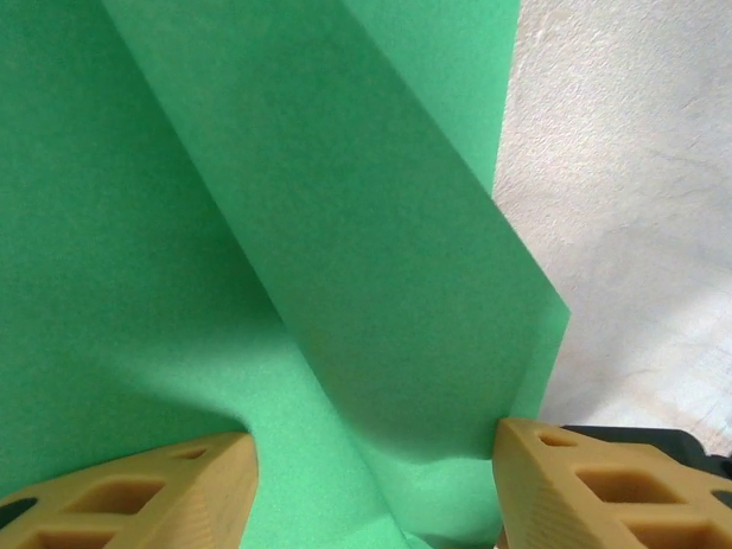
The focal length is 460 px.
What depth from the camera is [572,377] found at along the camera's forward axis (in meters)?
0.166

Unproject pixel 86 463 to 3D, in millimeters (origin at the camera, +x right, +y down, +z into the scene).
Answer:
(-45, 30, 72)

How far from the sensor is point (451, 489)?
0.105 metres

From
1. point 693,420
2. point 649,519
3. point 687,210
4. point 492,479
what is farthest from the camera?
point 693,420

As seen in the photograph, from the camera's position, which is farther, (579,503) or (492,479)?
(492,479)

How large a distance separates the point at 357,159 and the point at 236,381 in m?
0.045

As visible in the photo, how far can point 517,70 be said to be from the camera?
0.093 meters

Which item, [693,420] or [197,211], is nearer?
[197,211]

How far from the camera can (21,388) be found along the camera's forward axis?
6.3 cm

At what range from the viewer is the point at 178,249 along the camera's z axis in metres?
0.067

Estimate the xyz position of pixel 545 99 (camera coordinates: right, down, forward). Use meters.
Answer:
(0.039, -0.038, 0.100)

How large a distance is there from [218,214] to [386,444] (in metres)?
0.056

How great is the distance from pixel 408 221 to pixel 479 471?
2.54 inches

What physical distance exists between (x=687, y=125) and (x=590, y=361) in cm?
8.4

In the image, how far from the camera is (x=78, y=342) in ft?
0.213

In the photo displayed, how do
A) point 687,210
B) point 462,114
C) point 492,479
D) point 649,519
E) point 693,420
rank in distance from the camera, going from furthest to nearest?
point 693,420 → point 687,210 → point 492,479 → point 462,114 → point 649,519

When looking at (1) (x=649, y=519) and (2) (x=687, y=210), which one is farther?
(2) (x=687, y=210)

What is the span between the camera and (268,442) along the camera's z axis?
94mm

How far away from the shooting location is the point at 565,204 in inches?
4.76

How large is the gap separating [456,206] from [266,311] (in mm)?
36

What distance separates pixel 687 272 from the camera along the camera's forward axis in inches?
7.37

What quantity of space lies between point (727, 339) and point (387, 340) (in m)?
0.271

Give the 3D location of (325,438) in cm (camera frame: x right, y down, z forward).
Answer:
(-0.9, 3.6, 10.3)
